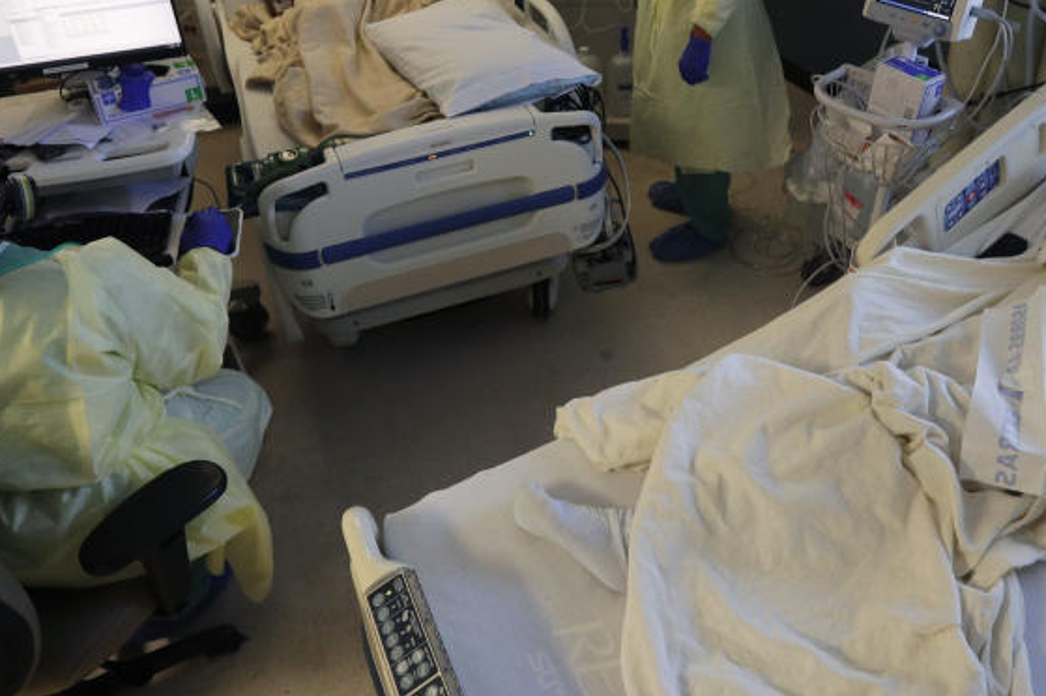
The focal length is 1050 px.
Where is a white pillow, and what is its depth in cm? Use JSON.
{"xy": [476, 57], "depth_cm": 268.9}
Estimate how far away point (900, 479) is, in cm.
169.3
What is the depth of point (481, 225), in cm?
268.9
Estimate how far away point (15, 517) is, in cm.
169.8
